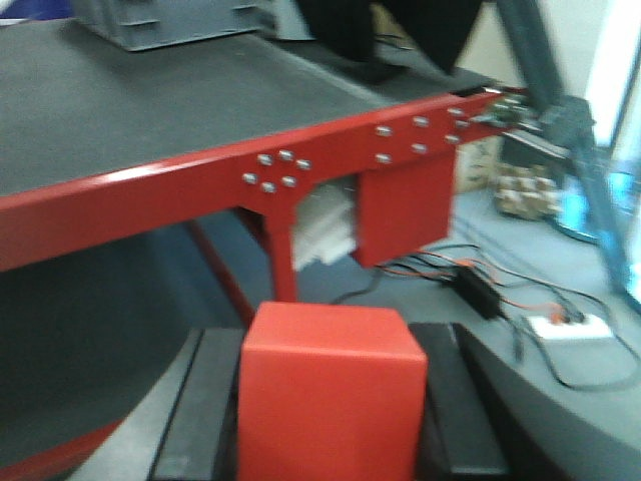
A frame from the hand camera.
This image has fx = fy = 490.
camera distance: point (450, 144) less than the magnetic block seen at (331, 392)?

No.

